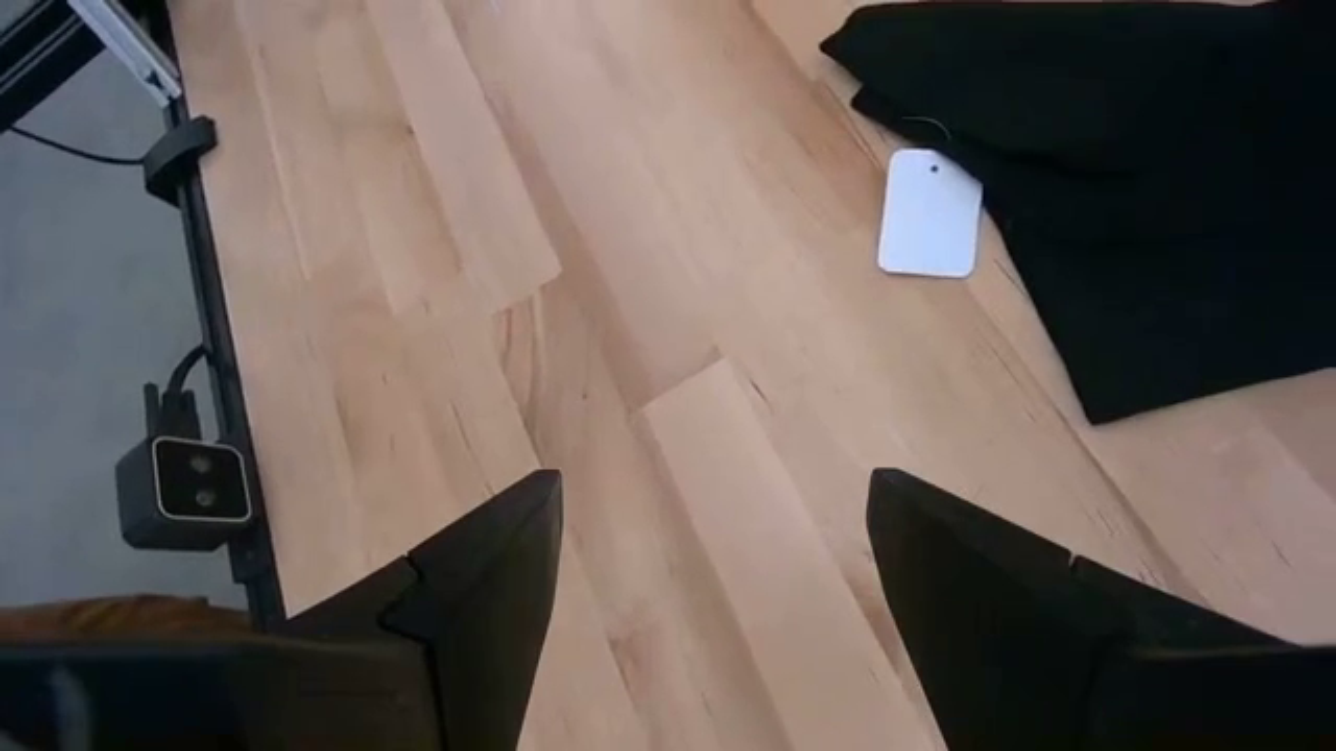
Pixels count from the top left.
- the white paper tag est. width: 3.6 centimeters
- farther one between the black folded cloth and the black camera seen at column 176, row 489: the black camera
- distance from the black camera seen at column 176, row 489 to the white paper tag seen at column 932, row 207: 35.4 centimeters
